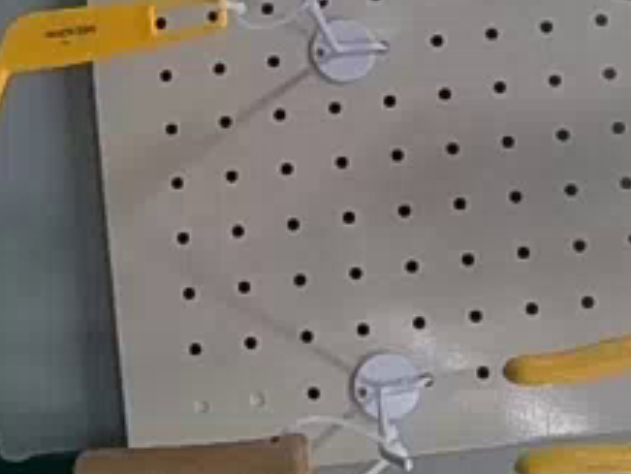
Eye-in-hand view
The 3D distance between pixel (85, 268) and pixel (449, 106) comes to 22.2cm.
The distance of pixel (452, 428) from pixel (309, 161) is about 15.5cm.
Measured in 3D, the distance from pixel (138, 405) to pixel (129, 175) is 12.0cm.
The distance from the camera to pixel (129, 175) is 32.9cm.
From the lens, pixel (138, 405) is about 32.6cm away.
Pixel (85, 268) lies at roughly 35.9cm from the camera.
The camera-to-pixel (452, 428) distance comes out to 32.6cm.
